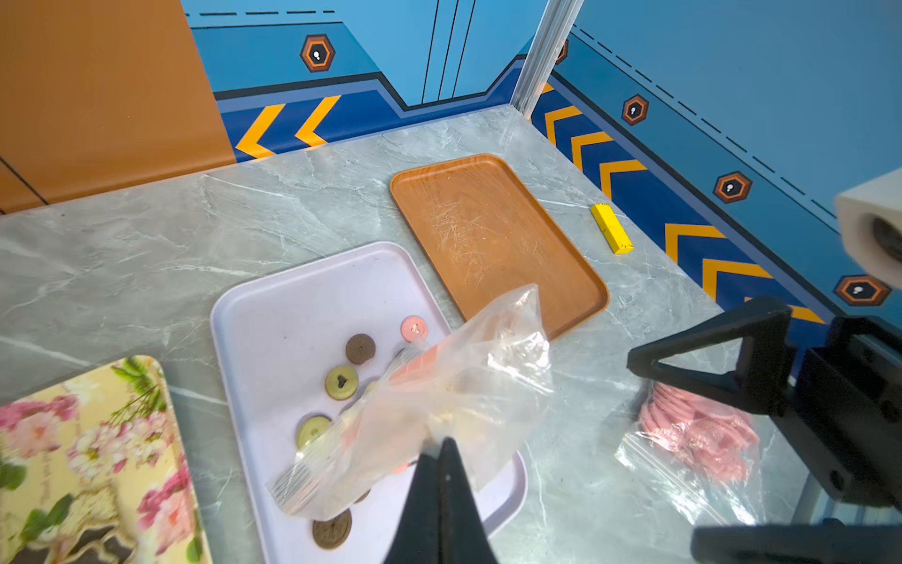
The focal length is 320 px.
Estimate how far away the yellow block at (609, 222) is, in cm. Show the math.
Real span ≈ 9.3 cm
Edge pixels: (598, 203), (626, 253)
Apparent span = √((626 - 598)² + (253 - 203)²) = 57 px
Distance from the camera = focal length × real span / apparent span = 320 × 9.3 / 57 = 52.2 cm
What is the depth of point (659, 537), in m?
0.31
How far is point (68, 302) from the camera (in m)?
0.30
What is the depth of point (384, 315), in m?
0.36
